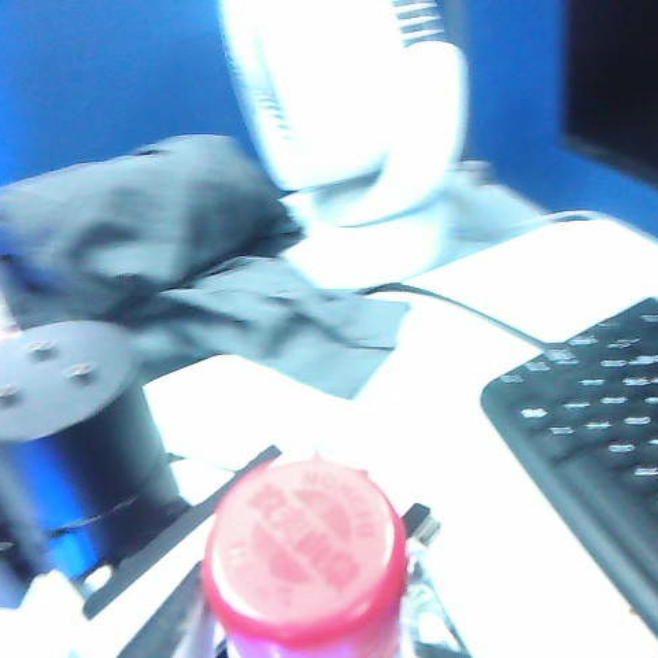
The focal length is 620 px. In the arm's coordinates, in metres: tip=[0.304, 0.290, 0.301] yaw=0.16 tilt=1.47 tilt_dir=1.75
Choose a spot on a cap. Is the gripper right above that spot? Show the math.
Cap: at (306, 547)
Going straight down, the gripper lands at: (306, 569)
Offset right in the image ≈ 0.000 m
Offset up in the image ≈ 0.003 m
Image right, in the arm's axes = (cos(yaw), sin(yaw)) = (cos(0.16), sin(0.16)) = (0.987, 0.159)
Image up, in the arm's axes = (-sin(yaw), cos(yaw)) = (-0.159, 0.987)
Move = offset right × image right + offset up × image up = 0.000 × (0.987, 0.159) + 0.003 × (-0.159, 0.987) = (0.000, 0.003) m
Goal = tip + move = (0.304, 0.290) + (0.000, 0.003) = (0.304, 0.293) m
Length of the move = √(0.000² + 0.003²) = 0.003 m
Lined up (within 0.02 m)? 0.003 < 0.02, so yes
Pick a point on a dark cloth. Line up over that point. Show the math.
Dark cloth: at (151, 247)
Going straight down, the gripper lands at: (306, 569)
Offset right in the image ≈ -0.187 m
Offset up in the image ≈ 0.369 m
Image right, in the arm's axes = (cos(yaw), sin(yaw)) = (cos(0.16), sin(0.16)) = (0.987, 0.159)
Image up, in the arm's axes = (-sin(yaw), cos(yaw)) = (-0.159, 0.987)
Move = offset right × image right + offset up × image up = -0.187 × (0.987, 0.159) + 0.369 × (-0.159, 0.987) = (-0.243, 0.334) m
Goal = tip + move = (0.304, 0.290) + (-0.243, 0.334) = (0.061, 0.624) m
Length of the move = √((-0.243)² + 0.334²) = 0.413 m
Lined up to begin with (within 0.02 m)? 0.413 ≥ 0.02, so no
